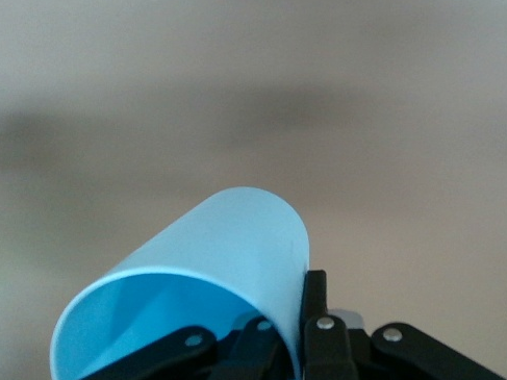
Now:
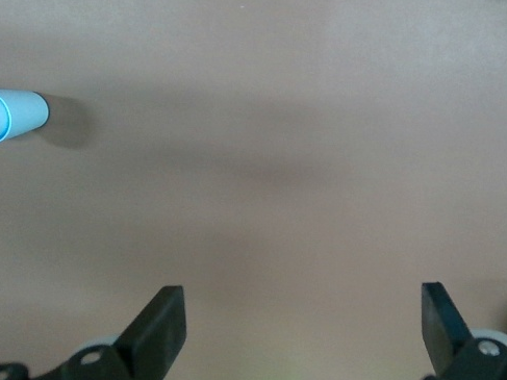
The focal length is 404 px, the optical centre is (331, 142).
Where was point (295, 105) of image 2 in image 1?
[273, 132]
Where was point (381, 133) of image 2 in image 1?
[406, 164]
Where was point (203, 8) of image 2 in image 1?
[115, 6]
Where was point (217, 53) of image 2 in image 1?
[151, 69]
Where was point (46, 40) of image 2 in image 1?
out of view
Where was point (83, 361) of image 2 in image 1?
on the gripper
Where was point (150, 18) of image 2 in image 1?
[54, 29]
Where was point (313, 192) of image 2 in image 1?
[320, 239]
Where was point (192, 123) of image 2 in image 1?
[149, 162]
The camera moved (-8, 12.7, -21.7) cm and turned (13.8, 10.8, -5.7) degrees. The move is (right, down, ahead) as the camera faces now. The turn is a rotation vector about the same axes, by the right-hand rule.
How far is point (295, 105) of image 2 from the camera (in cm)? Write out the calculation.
Match in image 1: (273, 132)
Lens distortion: small
With the camera's turn undone = (273, 132) rotated by (-13.8, -10.8, 5.7) degrees = (186, 222)
Parallax in y = 222 - 105 = 117 px
Pixels from centre = 222 - 142 = 80 px
Depth = (focal length * move down - pixels from centre * move ahead) / parallax = (404 * 12.7 - 80 * (-21.7)) / 117 = (5130.8 - (-1736)) / 117 = 6866.8 / 117 = 58.7 cm
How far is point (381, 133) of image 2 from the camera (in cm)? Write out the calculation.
Match in image 1: (406, 164)
Lens distortion: small
With the camera's turn undone = (406, 164) rotated by (-13.8, -10.8, 5.7) degrees = (323, 268)
Parallax in y = 268 - 133 = 135 px
Pixels from centre = 268 - 142 = 126 px
Depth = (focal length * move down - pixels from centre * move ahead) / parallax = (404 * 12.7 - 126 * (-21.7)) / 135 = (5130.8 - (-2734.2)) / 135 = 7865 / 135 = 58.3 cm
